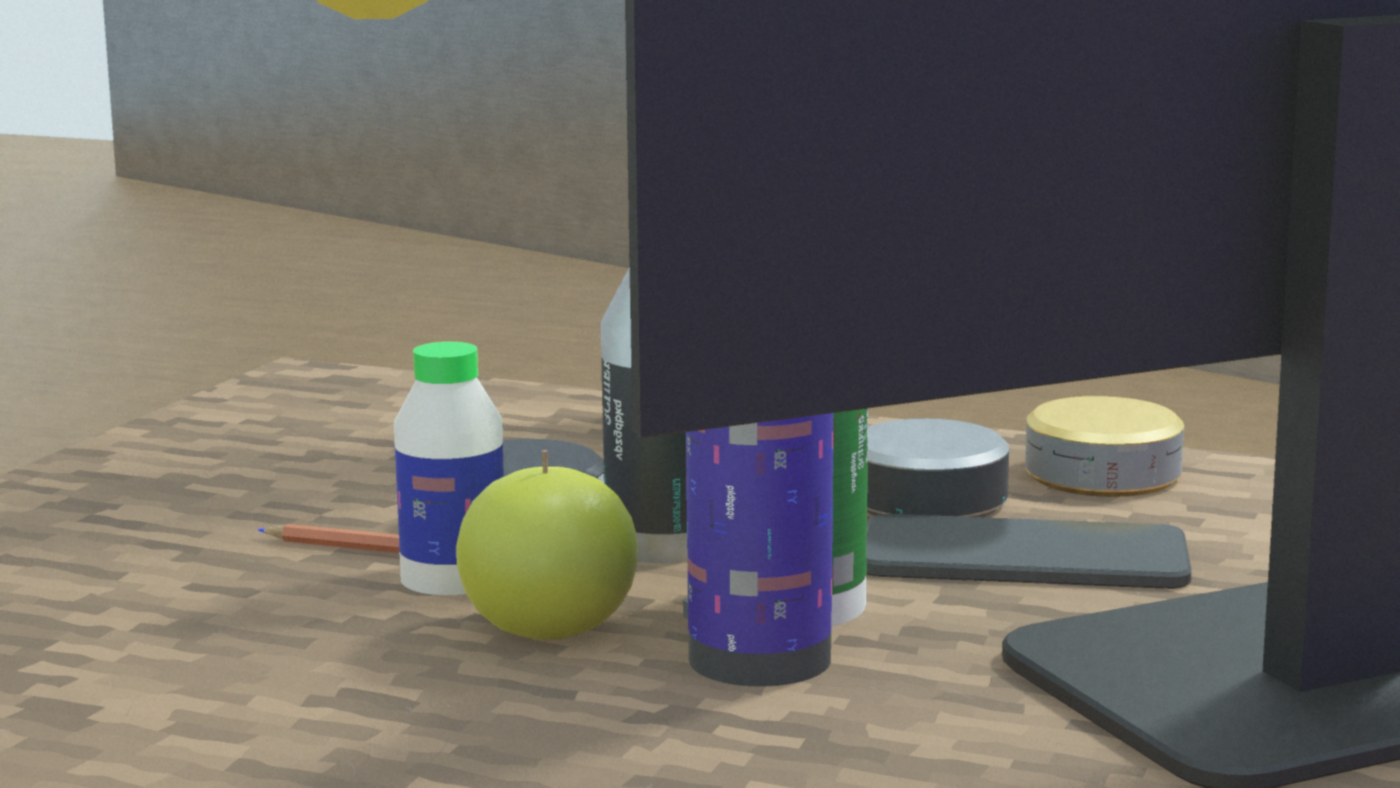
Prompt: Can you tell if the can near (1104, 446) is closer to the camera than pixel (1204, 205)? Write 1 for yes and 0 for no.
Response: 0

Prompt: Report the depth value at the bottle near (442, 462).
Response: ~1.056 metres

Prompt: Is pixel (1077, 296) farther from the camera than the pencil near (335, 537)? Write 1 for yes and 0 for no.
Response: 0

